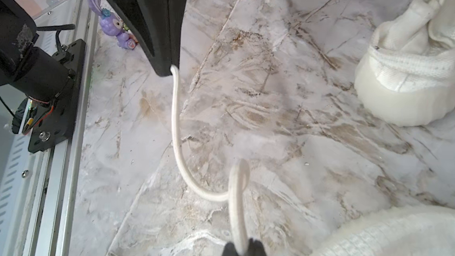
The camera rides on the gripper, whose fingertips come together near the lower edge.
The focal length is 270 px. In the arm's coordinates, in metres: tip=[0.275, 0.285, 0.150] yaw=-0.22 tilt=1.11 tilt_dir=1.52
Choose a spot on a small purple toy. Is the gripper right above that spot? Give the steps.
Small purple toy: pixel (111, 24)
Spot straight below the gripper: (246, 255)
Gap right in the picture ≈ -0.239 m
Gap up in the picture ≈ 0.305 m
Picture right, in the arm's axes = (cos(yaw), sin(yaw)) = (cos(-0.22), sin(-0.22)) = (0.976, -0.218)
Picture up, in the arm's axes = (-sin(yaw), cos(yaw)) = (0.218, 0.976)
Move = gap right · picture right + gap up · picture up = -0.239 · (0.976, -0.218) + 0.305 · (0.218, 0.976) = (-0.167, 0.350) m
Target = tip + move = (0.275, 0.285) + (-0.167, 0.350) = (0.108, 0.635) m
Distance to move = √((-0.167)² + 0.350²) = 0.388 m
Lined up (within 0.02 m)? 0.388 ≥ 0.02, so no
